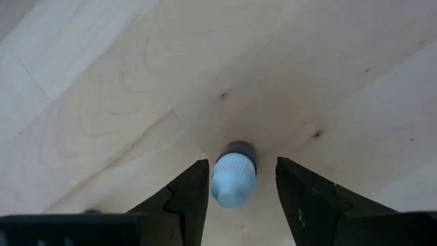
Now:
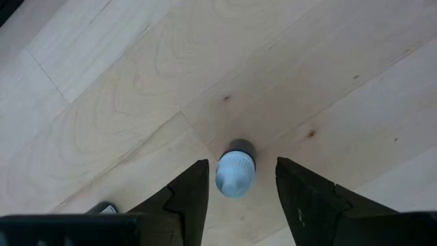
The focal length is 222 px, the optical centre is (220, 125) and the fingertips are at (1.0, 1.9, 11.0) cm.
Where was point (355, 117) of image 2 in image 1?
[364, 117]
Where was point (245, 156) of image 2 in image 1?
[244, 159]
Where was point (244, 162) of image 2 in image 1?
[243, 166]
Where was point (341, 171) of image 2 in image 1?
[349, 176]
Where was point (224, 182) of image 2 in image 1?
[220, 189]
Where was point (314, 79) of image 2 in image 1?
[318, 75]
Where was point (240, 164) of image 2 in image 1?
[239, 168]
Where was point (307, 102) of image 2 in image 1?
[311, 100]
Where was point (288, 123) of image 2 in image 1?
[291, 123]
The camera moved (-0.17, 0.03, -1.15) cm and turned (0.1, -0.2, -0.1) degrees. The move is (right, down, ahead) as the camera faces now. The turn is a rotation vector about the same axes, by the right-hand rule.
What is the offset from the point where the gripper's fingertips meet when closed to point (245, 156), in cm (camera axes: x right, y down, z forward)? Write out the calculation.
Match in image 1: (244, 159)
Lens distortion: small
Without the rotation = (244, 159) rotated by (-0.1, 0.2, 0.1) degrees = (245, 159)
Disparity in y = 159 - 156 = 3 px, too small to triangulate
Estimated depth ≈ 10.2 cm
Right of the camera = (x - centre x) · depth / focal length = (245 - 220) · 10.2 / 222 = 1.1 cm
Down from the camera = (y - centre y) · depth / focal length = (156 - 125) · 10.2 / 222 = 1.4 cm
Offset = (right, down, depth) - fingertips = (1.1, 1.4, 10.2) - (1.0, 1.9, 11.0) = (0.1, -0.5, -0.8) cm
Between the fingers? yes
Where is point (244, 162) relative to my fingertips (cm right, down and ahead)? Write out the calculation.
Match in image 1: (243, 166)
Lens distortion: small
Without the rotation = (243, 166) rotated by (-0.1, 0.2, 0.1) degrees = (244, 166)
Disparity in y = 166 - 162 = 4 px, too small to triangulate
Estimated depth ≈ 9.9 cm
Right of the camera = (x - centre x) · depth / focal length = (244 - 220) · 9.9 / 222 = 1.1 cm
Down from the camera = (y - centre y) · depth / focal length = (162 - 125) · 9.9 / 222 = 1.7 cm
Offset = (right, down, depth) - fingertips = (1.1, 1.7, 9.9) - (1.0, 1.9, 11.0) = (0.1, -0.2, -1.1) cm
Between the fingers? yes
